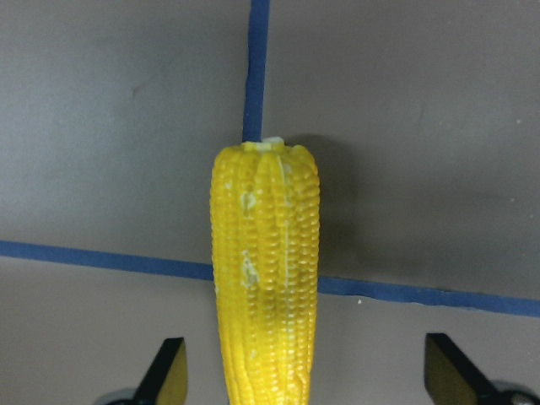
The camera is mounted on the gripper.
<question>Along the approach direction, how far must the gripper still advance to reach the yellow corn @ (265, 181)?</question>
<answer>Around 11 mm to go.</answer>
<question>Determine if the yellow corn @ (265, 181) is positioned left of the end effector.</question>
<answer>Yes.</answer>
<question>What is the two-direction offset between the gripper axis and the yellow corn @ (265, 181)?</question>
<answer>Move 15 mm left and 66 mm up.</answer>
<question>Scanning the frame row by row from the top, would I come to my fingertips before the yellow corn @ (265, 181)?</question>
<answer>No.</answer>
